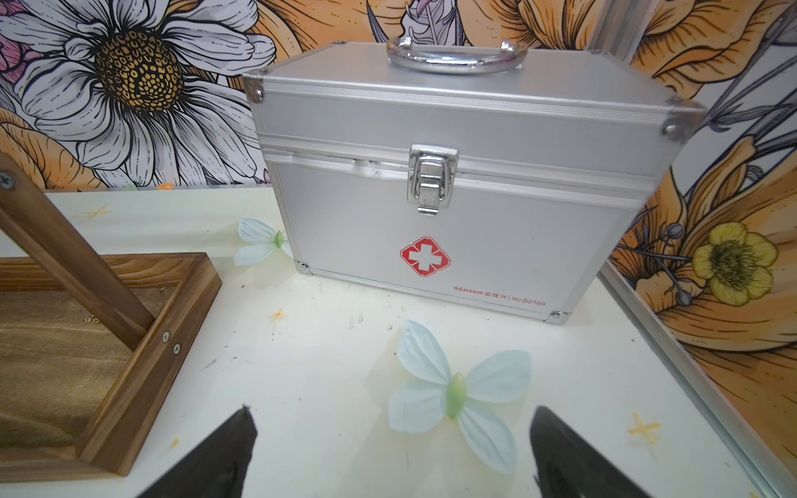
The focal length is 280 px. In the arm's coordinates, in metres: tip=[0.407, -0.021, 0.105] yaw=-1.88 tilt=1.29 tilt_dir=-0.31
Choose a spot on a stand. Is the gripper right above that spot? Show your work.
Stand: at (142, 366)
Going straight down, the gripper lands at: (394, 488)
Gap right in the picture ≈ -0.162 m
Gap up in the picture ≈ 0.052 m
Picture right, in the arm's axes = (cos(yaw), sin(yaw)) = (cos(-1.88), sin(-1.88)) = (-0.304, -0.953)
Picture up, in the arm's axes = (-sin(yaw), cos(yaw)) = (0.953, -0.304)
Move = gap right × picture right + gap up × picture up = -0.162 × (-0.304, -0.953) + 0.052 × (0.953, -0.304) = (0.099, 0.139) m
Goal = tip + move = (0.407, -0.021) + (0.099, 0.139) = (0.506, 0.118) m
Distance to move = √(0.099² + 0.139²) = 0.171 m
Lined up (within 0.02 m)? 0.171 ≥ 0.02, so no
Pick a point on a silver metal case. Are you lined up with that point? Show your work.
Silver metal case: at (453, 172)
Going straight down, the gripper lands at: (394, 488)
Gap right in the picture ≈ 0.039 m
Gap up in the picture ≈ 0.129 m
Picture right, in the arm's axes = (cos(yaw), sin(yaw)) = (cos(-1.88), sin(-1.88)) = (-0.304, -0.953)
Picture up, in the arm's axes = (-sin(yaw), cos(yaw)) = (0.953, -0.304)
Move = gap right × picture right + gap up × picture up = 0.039 × (-0.304, -0.953) + 0.129 × (0.953, -0.304) = (0.111, -0.076) m
Goal = tip + move = (0.407, -0.021) + (0.111, -0.076) = (0.518, -0.097) m
Distance to move = √(0.111² + (-0.076)²) = 0.135 m
Lined up (within 0.02 m)? 0.135 ≥ 0.02, so no
